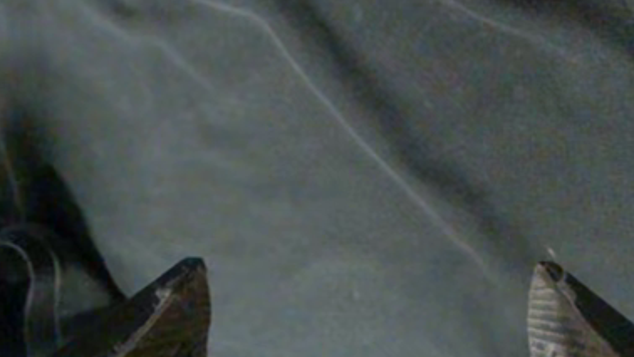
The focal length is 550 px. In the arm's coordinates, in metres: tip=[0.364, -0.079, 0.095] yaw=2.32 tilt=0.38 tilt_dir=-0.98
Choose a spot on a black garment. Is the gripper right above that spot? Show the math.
Black garment: pixel (366, 39)
Spot straight below the gripper: (487, 102)
Error right in the picture ≈ -0.046 m
Error up in the picture ≈ 0.017 m
Picture right, in the arm's axes = (cos(yaw), sin(yaw)) = (cos(2.32), sin(2.32)) = (-0.681, 0.732)
Picture up, in the arm's axes = (-sin(yaw), cos(yaw)) = (-0.732, -0.681)
Move = error right * picture right + error up * picture up = -0.046 * (-0.681, 0.732) + 0.017 * (-0.732, -0.681) = (0.019, -0.045) m
Goal = tip + move = (0.364, -0.079) + (0.019, -0.045) = (0.383, -0.124) m
Length of the move = sqrt(0.019^2 + (-0.045)^2) = 0.049 m
Lined up (within 0.02 m)? 0.049 >= 0.02, so no
